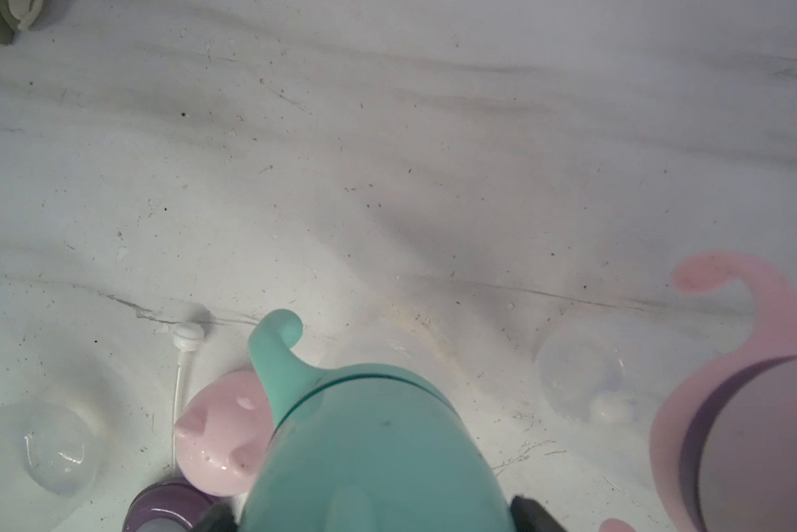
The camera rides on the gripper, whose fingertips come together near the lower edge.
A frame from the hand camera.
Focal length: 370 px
fingertips to the pink bottle at (776, 433) (m):
0.10
